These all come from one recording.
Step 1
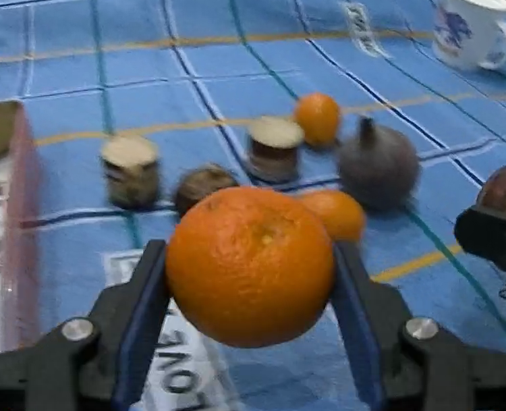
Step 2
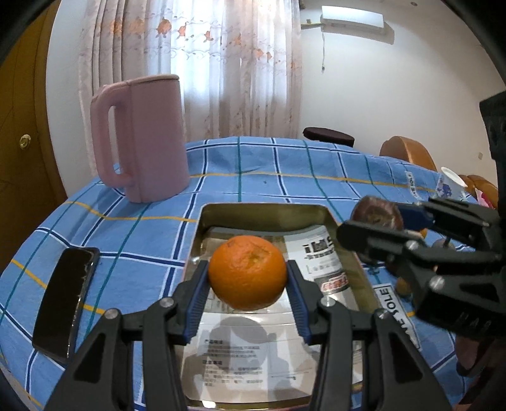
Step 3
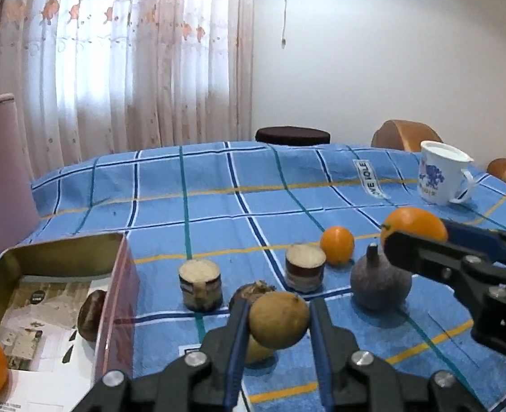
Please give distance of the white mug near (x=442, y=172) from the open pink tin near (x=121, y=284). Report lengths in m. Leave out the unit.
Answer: 0.477
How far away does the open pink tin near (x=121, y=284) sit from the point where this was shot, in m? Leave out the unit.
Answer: 0.175
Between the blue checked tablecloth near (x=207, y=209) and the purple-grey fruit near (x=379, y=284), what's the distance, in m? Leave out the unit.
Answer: 0.251
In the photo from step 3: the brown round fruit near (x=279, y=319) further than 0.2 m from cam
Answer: no
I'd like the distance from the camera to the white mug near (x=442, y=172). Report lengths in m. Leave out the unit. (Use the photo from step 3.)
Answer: 0.384
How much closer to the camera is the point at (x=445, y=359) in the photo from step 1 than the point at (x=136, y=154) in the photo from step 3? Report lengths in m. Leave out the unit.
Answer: 0.376
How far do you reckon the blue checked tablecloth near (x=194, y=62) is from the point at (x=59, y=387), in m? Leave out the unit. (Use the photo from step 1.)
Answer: 0.360
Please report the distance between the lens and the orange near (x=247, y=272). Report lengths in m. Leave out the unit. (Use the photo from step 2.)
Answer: 0.095
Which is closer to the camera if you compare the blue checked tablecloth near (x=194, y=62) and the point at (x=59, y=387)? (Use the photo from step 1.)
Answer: point at (x=59, y=387)
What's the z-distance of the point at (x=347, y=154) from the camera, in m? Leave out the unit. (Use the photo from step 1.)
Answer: 0.233
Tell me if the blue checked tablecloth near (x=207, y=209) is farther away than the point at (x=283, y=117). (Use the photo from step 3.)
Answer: no
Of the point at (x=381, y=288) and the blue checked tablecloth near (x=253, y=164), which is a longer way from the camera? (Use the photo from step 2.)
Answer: blue checked tablecloth near (x=253, y=164)
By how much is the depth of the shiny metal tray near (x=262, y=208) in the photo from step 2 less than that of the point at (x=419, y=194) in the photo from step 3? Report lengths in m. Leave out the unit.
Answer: 0.219
